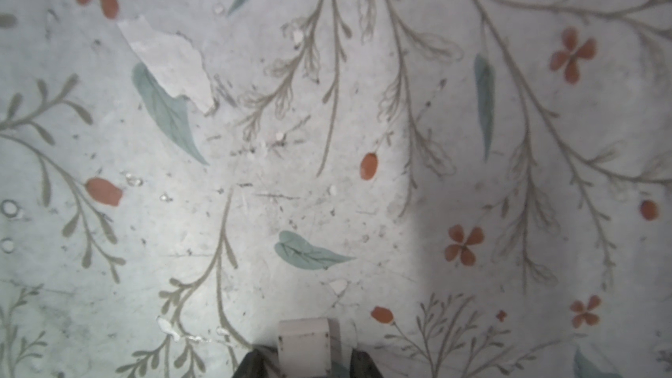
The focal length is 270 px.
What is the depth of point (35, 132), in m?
0.080
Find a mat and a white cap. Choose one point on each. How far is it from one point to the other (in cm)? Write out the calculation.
Mat: pixel (300, 170), depth ≈ 8.5 cm
White cap: pixel (302, 346), depth ≈ 9.1 cm
Offset across the image ≈ 5.5 cm
Depth offset = 9.1 - 8.5 = 0.6 cm
Straight-line distance = sqrt(offset across the image^2 + depth offset^2) = sqrt(5.5^2 + 0.6^2) = 5.5 cm
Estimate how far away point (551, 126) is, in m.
0.085
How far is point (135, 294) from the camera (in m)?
0.091
